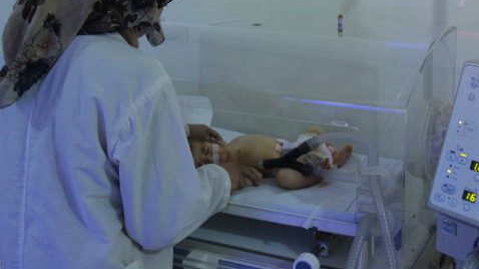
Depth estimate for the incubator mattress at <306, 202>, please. 2.26 m
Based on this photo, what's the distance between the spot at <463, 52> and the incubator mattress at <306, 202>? 0.70 m
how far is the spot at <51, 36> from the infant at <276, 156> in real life 0.76 m
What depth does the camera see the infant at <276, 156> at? 2.46 m
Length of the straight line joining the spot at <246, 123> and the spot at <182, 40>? 0.35 m
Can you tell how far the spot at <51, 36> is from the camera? 1.91 m
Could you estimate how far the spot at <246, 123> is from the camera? 2.66 m
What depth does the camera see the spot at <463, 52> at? 2.67 m
